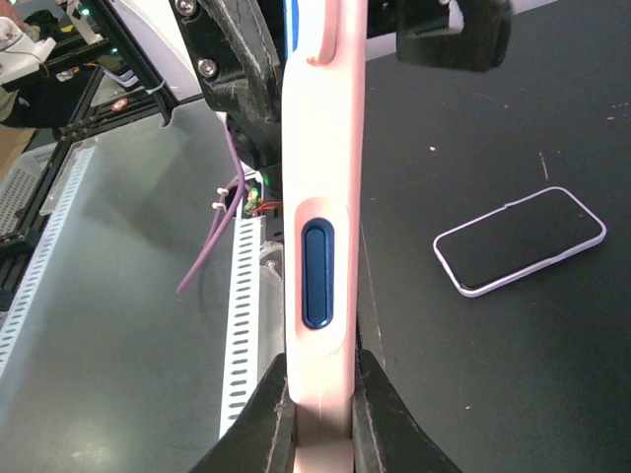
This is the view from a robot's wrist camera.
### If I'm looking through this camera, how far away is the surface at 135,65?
I'd say 68.5 centimeters.

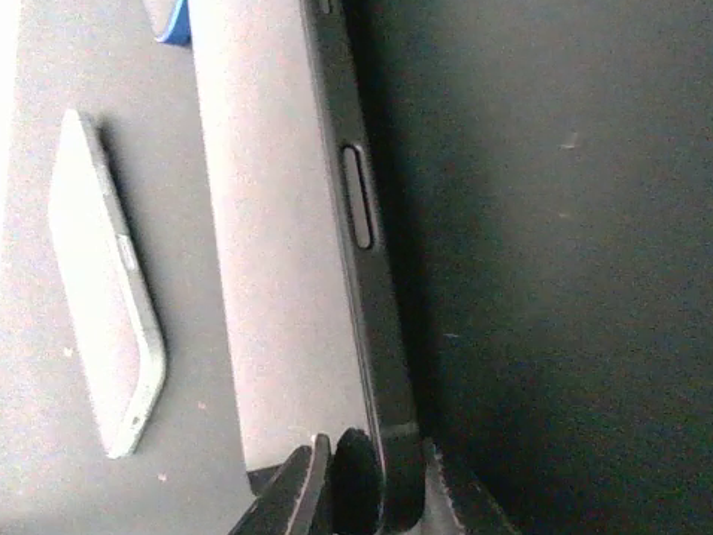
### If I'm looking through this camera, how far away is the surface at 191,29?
I'd say 16.7 centimeters.

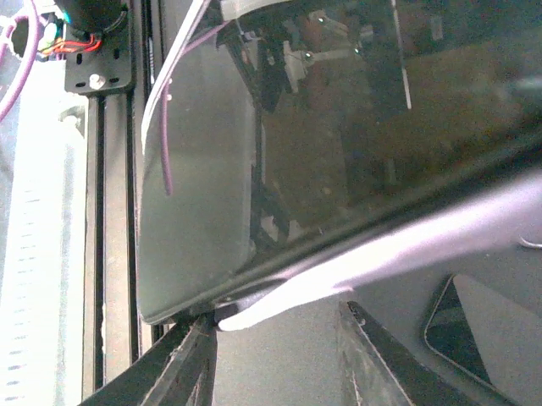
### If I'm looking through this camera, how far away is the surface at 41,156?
I'd say 32.7 centimeters.

